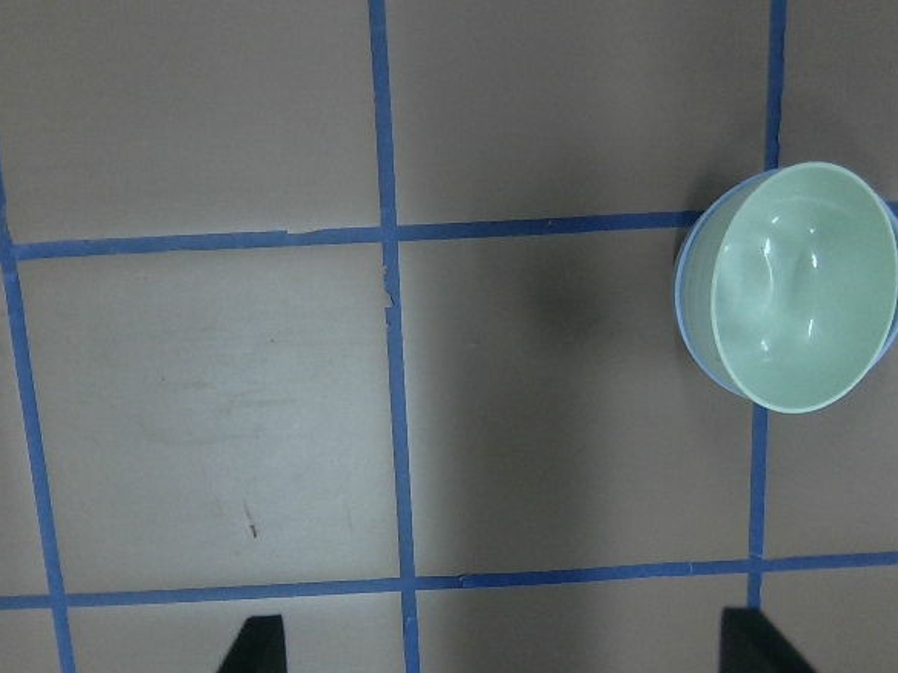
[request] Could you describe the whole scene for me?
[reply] A flat greyish surface is divided into large squares by blue lines that look like tape. A pale green, rounded container with a glossy inside sits toward the right, with something blue showing around its base. Two dark shapes poke in at the bottom edge, probably the tips of the gripper.
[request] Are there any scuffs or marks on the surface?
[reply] Yes, a few small ones.
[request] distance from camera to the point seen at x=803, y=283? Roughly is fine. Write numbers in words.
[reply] Seventeen inches
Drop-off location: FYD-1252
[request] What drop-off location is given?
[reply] FYD-1252
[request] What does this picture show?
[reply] It shows a pale green bowl or cup, with a blue rim visible behind it, on a greyish surface marked with a grid of blue lines.
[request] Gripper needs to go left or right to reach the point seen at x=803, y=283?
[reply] Right
